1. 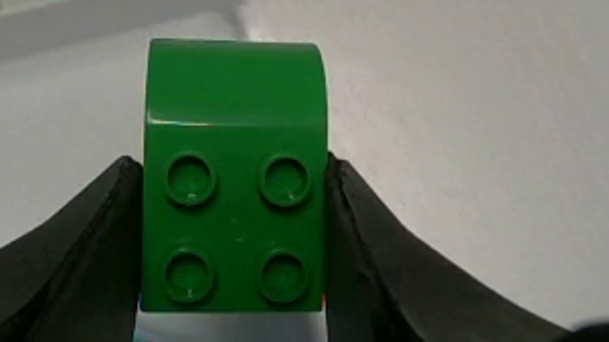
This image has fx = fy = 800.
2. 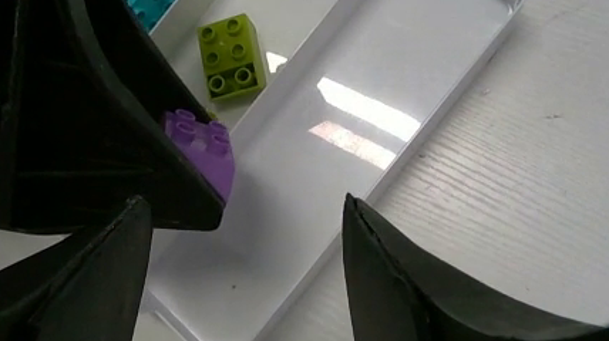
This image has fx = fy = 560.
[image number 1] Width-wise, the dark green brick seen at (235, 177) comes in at 0.031 meters.
